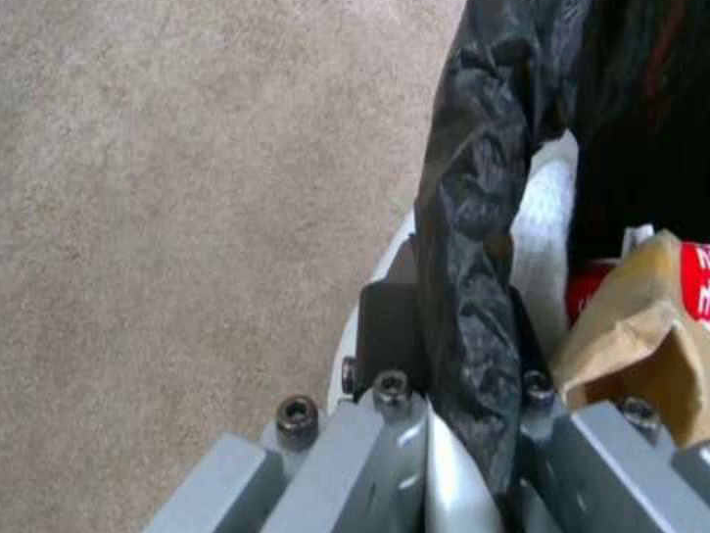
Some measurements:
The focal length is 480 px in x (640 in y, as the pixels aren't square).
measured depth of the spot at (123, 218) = 0.40m
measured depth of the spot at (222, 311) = 0.39m
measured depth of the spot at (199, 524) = 0.07m
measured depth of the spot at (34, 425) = 0.33m
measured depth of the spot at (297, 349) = 0.40m
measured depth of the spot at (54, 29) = 0.43m
